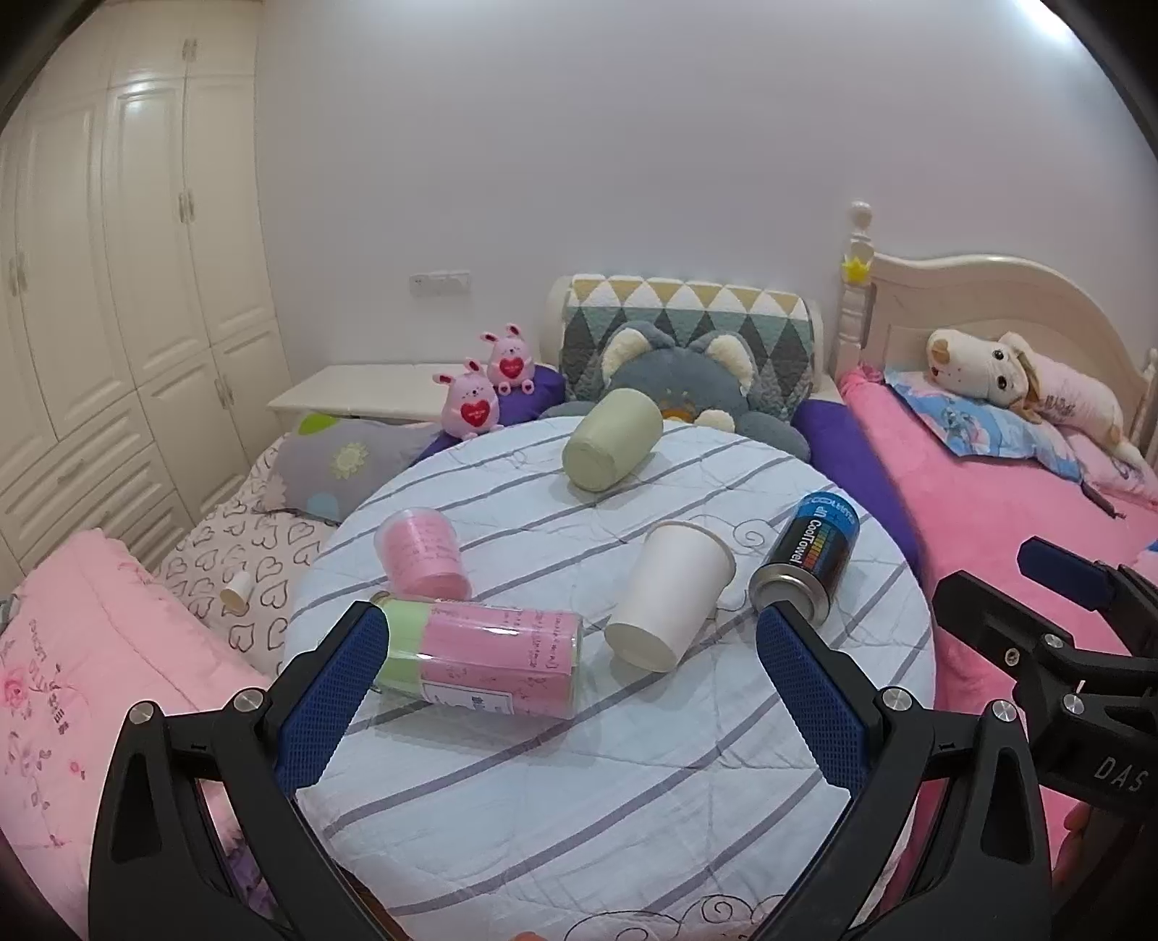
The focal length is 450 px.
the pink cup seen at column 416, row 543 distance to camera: 12.2 inches
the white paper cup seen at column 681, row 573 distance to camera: 10.9 inches
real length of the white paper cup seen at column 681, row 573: 4.1 inches
